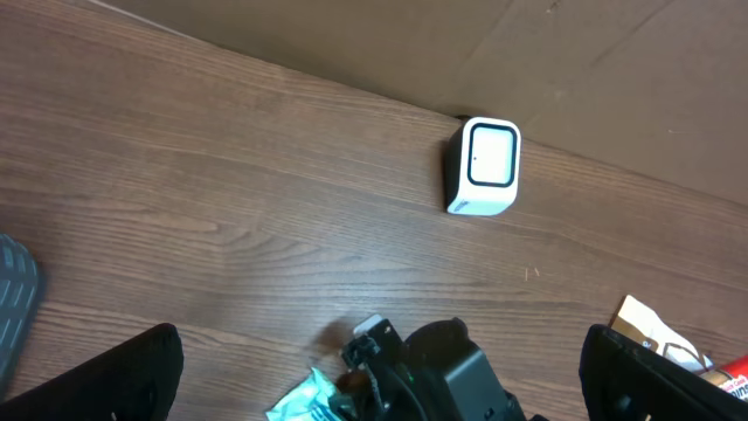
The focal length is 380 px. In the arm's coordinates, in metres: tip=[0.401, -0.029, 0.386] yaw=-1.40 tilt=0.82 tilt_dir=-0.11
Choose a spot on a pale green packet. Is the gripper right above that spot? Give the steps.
Pale green packet: at (318, 391)
Spot straight below the gripper: (282, 338)
Offset right in the picture ≈ 0.046 m
Offset up in the picture ≈ -0.059 m
Picture right, in the arm's axes = (cos(yaw), sin(yaw)) = (cos(-1.40), sin(-1.40)) = (0.170, -0.985)
Picture up, in the arm's axes = (-sin(yaw), cos(yaw)) = (0.985, 0.170)
Move = offset right × picture right + offset up × picture up = 0.046 × (0.170, -0.985) + (-0.059) × (0.985, 0.170) = (-0.050, -0.055) m
Goal = tip + move = (0.401, -0.029) + (-0.050, -0.055) = (0.351, -0.084) m
Distance to move = √((-0.050)² + (-0.055)²) = 0.074 m
Lined up (within 0.02 m)? 0.074 ≥ 0.02, so no
